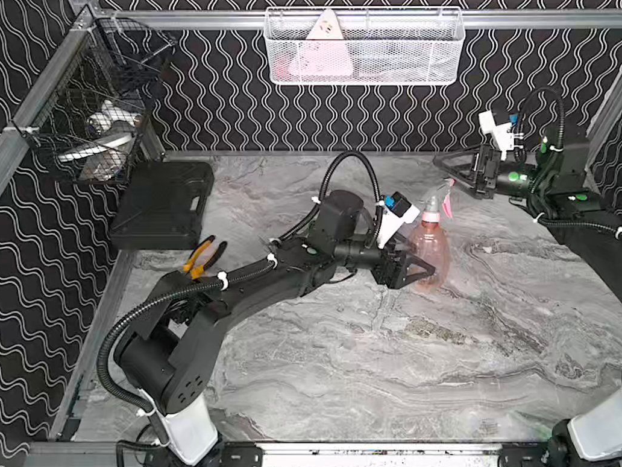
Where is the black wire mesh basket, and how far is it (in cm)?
(91, 123), 85.9 cm
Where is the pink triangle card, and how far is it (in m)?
(322, 51), 0.916 m
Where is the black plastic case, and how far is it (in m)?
(163, 203), 1.058 m
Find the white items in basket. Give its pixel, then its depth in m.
(112, 130), 0.885 m
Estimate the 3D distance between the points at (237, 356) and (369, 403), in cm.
27.2
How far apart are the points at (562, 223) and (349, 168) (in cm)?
66.2
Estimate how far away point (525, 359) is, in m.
0.885
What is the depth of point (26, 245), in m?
0.768
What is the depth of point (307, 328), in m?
0.924
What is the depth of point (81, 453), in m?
0.790
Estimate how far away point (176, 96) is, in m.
1.128
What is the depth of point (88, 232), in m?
0.965
